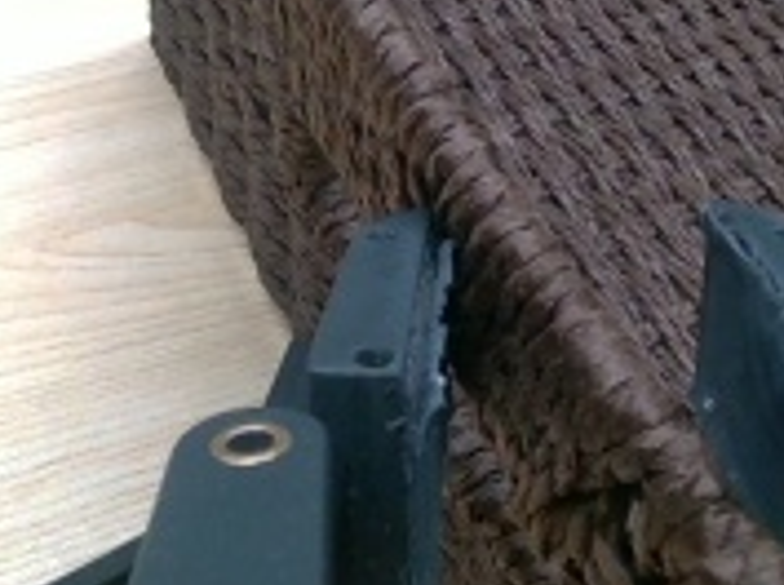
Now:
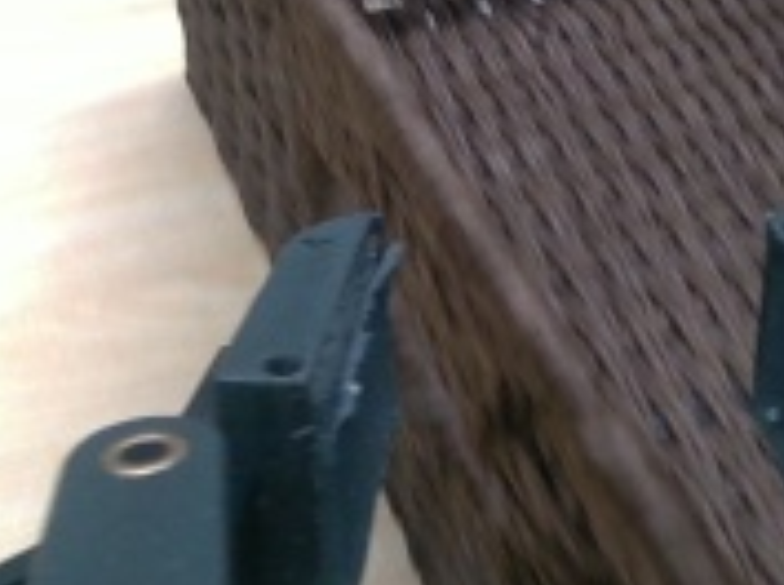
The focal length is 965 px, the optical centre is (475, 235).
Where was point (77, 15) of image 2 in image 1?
out of view
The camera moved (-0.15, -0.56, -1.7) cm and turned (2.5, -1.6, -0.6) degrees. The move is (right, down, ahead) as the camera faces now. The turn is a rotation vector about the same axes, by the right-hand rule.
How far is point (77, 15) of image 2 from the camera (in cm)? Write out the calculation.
Same point in image 1: out of view, so can't triangulate
Depth: about 34.9 cm
